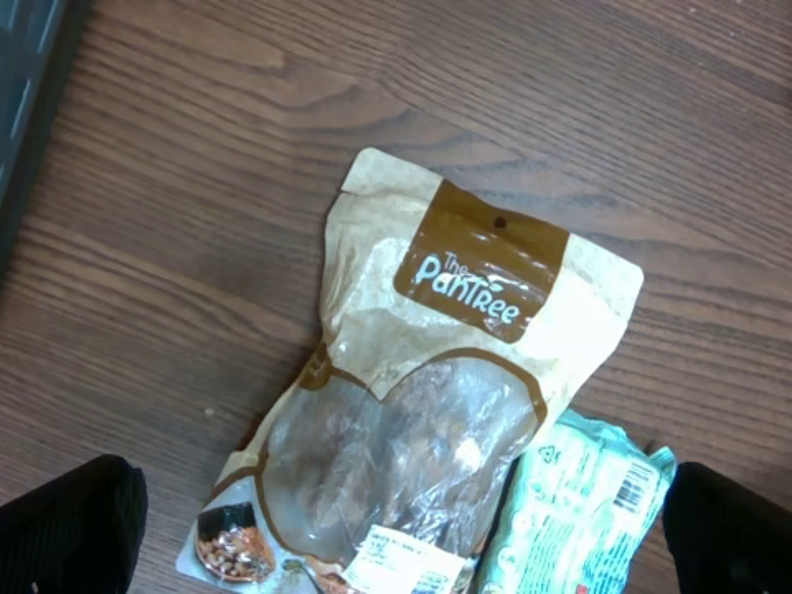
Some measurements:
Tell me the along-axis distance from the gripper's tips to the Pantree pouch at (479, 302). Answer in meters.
I'd say 0.154 m.

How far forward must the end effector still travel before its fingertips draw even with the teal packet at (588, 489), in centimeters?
About 13.0 cm along the axis.

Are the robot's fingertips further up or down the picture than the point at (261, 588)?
The robot's fingertips are further up in the picture.

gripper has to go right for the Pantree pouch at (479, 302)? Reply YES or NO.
YES

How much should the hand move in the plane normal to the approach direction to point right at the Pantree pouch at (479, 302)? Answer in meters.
The gripper should go 0.039 m to the right and 0.040 m down.

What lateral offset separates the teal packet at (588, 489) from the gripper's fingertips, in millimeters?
About 97 mm to the right.

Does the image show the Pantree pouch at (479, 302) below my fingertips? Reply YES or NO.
NO.

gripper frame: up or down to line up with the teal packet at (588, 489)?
In the gripper frame, pointing straight at the teal packet at (588, 489) requires the gripper to move down.

